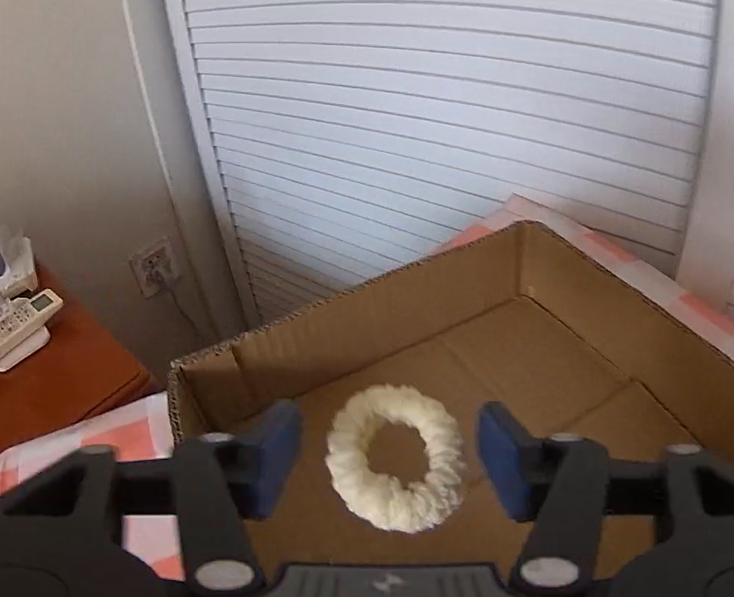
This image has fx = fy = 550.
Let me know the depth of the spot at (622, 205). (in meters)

Maybe 0.454m.

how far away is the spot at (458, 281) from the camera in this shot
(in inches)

Maybe 14.1in.

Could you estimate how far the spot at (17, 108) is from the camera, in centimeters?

I'd estimate 64.0cm.

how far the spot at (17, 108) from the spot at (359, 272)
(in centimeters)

Roughly 56.1cm in a straight line.

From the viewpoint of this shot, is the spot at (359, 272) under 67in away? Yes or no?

yes

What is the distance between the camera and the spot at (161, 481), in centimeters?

It's about 9.1cm away.

